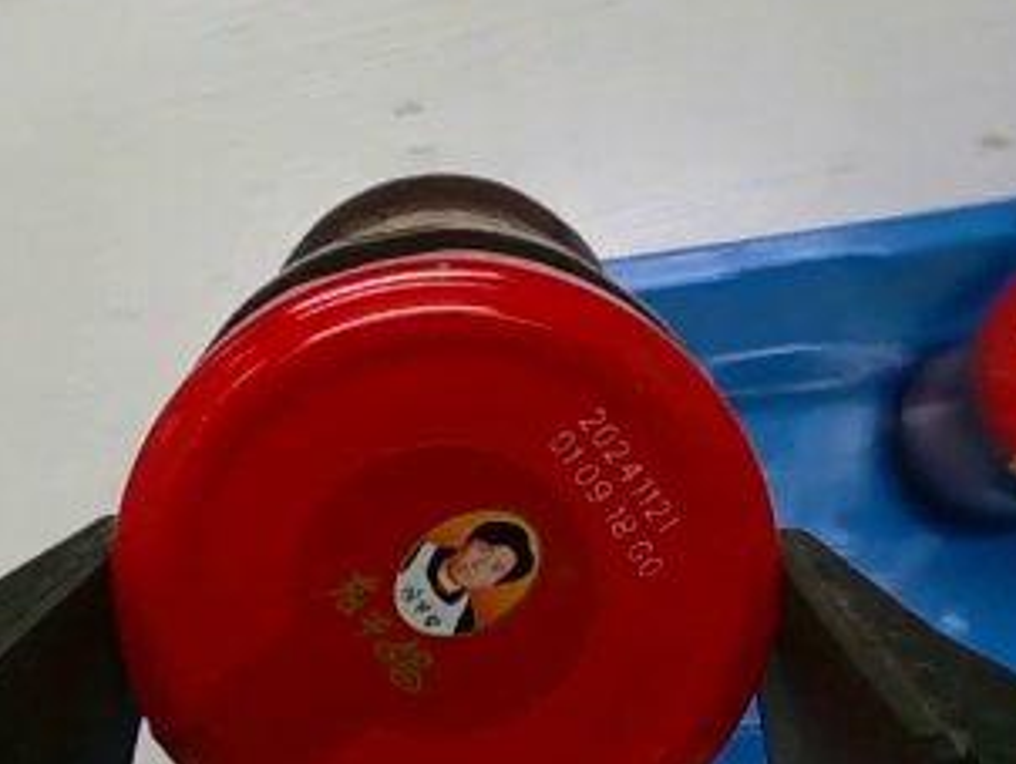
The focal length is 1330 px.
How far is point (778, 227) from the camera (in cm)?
47.5
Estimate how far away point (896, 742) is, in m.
0.093
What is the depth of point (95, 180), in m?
0.496
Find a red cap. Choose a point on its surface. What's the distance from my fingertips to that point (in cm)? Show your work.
Where the fingertips would meet: at (451, 555), depth ≈ 14.9 cm
Red cap: at (445, 553), depth ≈ 12.9 cm
Ahead = object depth - fingertip depth = 12.9 - 14.9 = -2.0 cm
Right of the fingertips ≈ 0.0 cm
Down from the fingertips ≈ -0.2 cm
Total distance = √(ahead² + right² + down²) = √((-2.0)² + 0.0² + (-0.2)²) = 2.0 cm
